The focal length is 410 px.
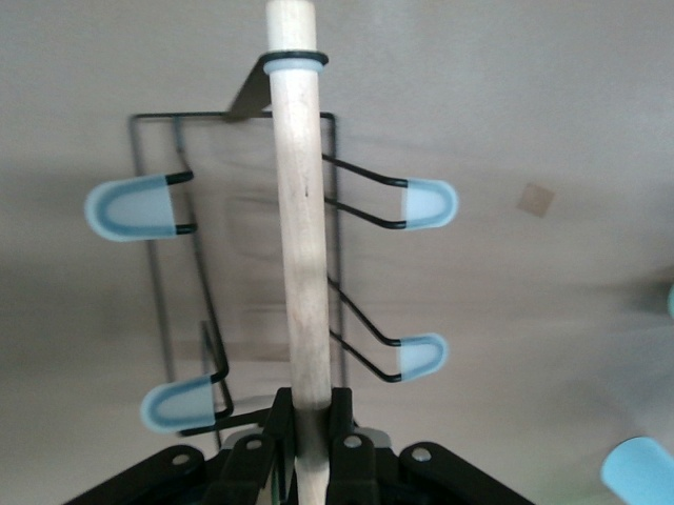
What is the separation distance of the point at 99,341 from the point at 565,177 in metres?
0.403

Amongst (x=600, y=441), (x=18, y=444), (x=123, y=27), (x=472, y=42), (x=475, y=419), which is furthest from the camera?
(x=600, y=441)

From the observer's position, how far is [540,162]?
1.117ft

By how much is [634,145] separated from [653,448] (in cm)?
35.8

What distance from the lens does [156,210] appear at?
135mm

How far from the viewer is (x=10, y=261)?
0.925ft

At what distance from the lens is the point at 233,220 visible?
0.304 meters

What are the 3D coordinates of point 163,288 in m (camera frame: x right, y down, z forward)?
(-0.134, 0.024, 0.309)

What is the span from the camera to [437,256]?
0.348 m

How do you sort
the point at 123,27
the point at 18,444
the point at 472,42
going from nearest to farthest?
the point at 123,27 → the point at 472,42 → the point at 18,444

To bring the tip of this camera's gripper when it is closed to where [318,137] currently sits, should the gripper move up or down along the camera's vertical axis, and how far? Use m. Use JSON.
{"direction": "up", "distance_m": 0.098}

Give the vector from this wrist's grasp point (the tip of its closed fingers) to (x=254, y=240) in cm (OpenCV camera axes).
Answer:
(-5.5, -7.5, 14.7)

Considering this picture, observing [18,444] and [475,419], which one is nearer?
[18,444]

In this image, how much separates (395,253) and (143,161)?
0.201 m

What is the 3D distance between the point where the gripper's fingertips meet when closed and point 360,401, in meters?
0.226

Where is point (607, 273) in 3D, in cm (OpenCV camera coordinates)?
(25.7, 1.5, 39.0)

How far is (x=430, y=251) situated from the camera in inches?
13.59

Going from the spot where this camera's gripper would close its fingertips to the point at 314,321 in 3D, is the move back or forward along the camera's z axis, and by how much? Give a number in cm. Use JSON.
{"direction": "back", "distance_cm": 3.2}

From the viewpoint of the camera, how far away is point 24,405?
1.029ft

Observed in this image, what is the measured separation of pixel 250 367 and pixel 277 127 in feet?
0.867

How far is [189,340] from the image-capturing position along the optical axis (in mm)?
325

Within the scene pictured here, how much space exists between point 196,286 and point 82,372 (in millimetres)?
113

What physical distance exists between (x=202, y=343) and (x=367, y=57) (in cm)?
25.2

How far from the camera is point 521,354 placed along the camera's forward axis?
40.0 cm

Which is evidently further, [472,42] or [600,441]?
[600,441]

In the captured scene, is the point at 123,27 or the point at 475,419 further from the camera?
the point at 475,419

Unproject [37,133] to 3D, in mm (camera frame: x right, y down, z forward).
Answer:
(-197, -81, 263)
